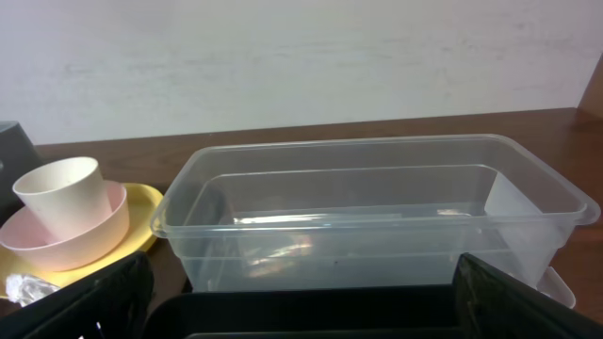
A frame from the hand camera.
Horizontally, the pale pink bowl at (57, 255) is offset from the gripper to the left.
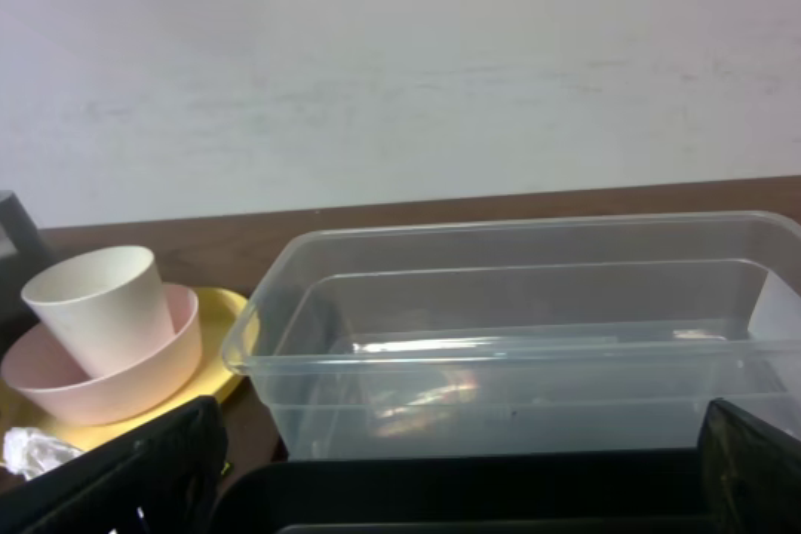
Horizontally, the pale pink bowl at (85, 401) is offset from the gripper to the left.
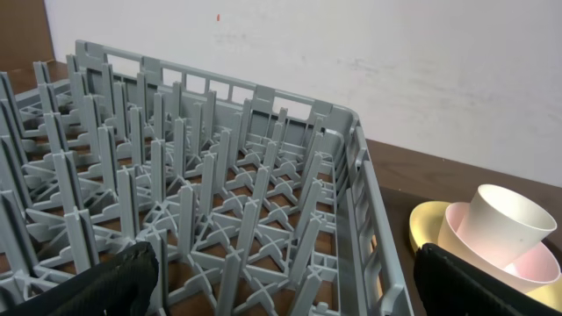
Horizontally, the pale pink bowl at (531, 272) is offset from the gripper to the right.
